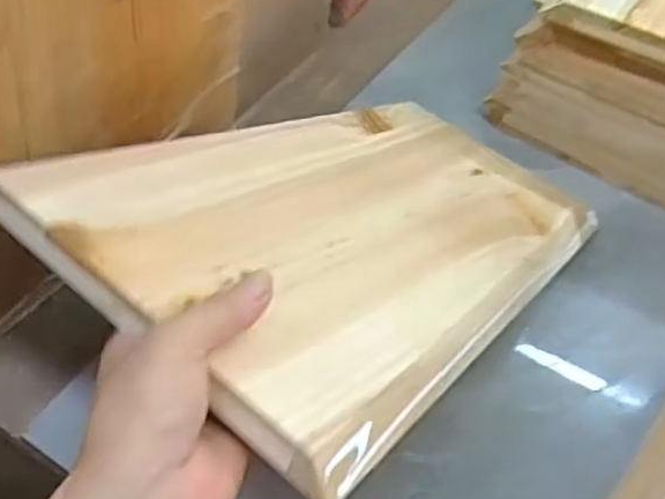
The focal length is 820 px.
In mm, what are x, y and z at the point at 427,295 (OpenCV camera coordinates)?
(52, 26, 471)

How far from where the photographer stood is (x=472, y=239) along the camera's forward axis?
1.815 feet

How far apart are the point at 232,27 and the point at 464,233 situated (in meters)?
0.245

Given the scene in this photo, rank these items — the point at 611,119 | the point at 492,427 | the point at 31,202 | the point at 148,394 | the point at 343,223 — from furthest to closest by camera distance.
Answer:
the point at 611,119, the point at 492,427, the point at 343,223, the point at 31,202, the point at 148,394

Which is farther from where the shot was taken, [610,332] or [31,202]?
[610,332]

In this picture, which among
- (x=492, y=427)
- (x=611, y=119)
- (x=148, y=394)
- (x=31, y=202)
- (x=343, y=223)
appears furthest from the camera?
(x=611, y=119)

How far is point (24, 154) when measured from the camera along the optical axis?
490mm

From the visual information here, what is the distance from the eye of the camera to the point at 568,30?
666mm

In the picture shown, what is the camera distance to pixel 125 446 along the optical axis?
307 millimetres

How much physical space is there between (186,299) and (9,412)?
0.738 feet

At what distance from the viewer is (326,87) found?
784 millimetres

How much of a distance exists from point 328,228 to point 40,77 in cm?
19.3

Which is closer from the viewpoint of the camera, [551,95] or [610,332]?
[610,332]

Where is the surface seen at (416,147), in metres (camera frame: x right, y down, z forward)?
(0.062, -0.077, 0.635)

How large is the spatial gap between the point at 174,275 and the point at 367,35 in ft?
1.719

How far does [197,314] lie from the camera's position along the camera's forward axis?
34.3 cm

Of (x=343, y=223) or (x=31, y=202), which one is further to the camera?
(x=343, y=223)

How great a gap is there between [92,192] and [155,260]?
0.059 meters

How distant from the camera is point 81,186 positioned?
42.3 centimetres

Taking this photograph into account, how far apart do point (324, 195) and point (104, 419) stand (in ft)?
0.818

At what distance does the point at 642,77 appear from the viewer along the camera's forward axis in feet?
2.190

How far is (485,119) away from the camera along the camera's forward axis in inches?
30.33

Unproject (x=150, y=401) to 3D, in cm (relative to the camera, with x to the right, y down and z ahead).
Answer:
(-7.2, 6.0, 31.7)
